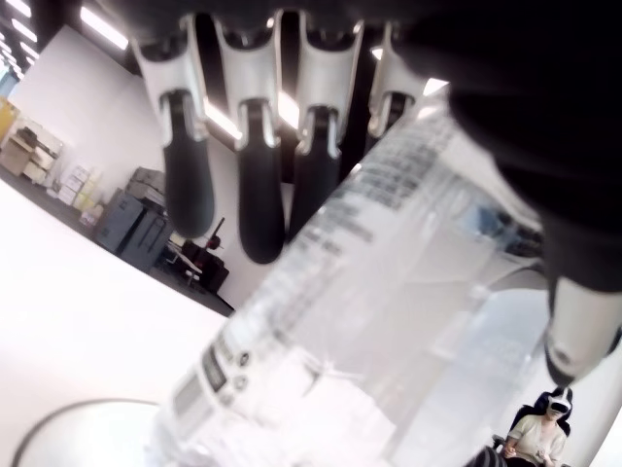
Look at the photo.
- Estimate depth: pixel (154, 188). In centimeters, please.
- 370 cm
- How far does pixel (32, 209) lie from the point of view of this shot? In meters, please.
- 0.46 m
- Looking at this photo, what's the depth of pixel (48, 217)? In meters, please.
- 0.49 m
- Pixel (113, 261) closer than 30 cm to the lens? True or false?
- false
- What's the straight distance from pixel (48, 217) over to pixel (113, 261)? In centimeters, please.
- 12 cm
